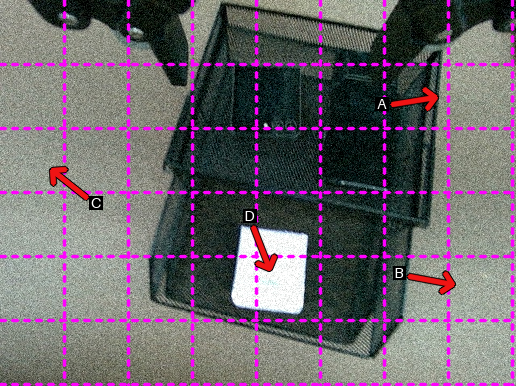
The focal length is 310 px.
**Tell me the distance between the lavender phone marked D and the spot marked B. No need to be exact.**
10 inches

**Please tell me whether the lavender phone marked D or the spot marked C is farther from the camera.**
The spot marked C

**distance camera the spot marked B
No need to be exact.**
16 inches

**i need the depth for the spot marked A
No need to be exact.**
12 inches

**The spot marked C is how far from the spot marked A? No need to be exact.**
20 inches

